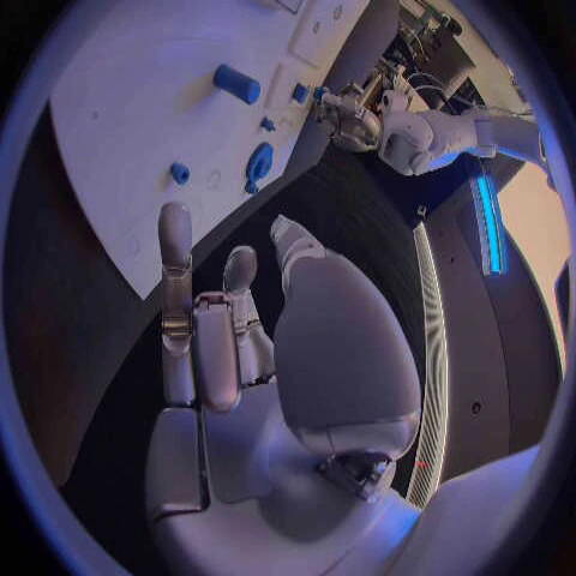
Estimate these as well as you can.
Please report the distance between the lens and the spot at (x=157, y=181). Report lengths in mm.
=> 103 mm
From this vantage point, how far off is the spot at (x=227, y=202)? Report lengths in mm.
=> 254 mm
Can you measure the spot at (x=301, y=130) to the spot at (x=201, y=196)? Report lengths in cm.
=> 28.3 cm
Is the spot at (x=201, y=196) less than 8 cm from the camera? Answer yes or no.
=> no
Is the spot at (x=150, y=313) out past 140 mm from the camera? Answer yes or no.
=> yes
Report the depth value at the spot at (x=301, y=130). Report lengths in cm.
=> 31.1 cm
